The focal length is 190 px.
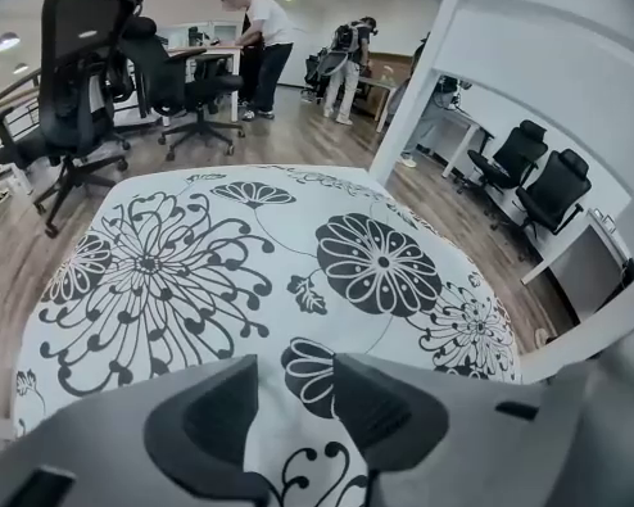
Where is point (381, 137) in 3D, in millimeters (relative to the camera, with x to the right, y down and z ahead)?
(921, -1608, 2474)

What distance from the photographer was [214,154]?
112.7 cm

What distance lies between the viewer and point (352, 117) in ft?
10.004

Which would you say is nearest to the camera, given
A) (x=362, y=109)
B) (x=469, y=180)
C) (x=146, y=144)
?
(x=146, y=144)

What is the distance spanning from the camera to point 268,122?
5.986 ft

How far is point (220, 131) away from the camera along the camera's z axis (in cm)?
139.9

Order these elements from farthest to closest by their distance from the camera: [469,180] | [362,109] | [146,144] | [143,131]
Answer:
1. [362,109]
2. [469,180]
3. [143,131]
4. [146,144]

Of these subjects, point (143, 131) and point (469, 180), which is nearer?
point (143, 131)

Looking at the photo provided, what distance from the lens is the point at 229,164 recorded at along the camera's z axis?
3.514 feet

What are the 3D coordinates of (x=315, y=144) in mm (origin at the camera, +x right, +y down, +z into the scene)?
(-3, -963, 1602)

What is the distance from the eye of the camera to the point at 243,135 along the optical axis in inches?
54.89

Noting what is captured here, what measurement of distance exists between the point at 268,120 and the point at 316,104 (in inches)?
81.06

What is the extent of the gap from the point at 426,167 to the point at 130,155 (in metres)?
2.877

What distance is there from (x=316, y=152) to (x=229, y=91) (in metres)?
0.780

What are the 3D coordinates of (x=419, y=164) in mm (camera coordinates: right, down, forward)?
(1190, -1028, 2058)

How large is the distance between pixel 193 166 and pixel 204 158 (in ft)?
0.402

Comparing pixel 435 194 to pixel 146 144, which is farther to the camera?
pixel 435 194

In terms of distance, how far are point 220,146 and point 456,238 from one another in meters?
1.761

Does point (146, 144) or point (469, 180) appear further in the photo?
point (469, 180)

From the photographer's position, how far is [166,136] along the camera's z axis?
3.981 feet

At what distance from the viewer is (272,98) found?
1.805m

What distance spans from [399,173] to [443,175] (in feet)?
3.160

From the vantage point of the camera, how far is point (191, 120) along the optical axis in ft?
5.058
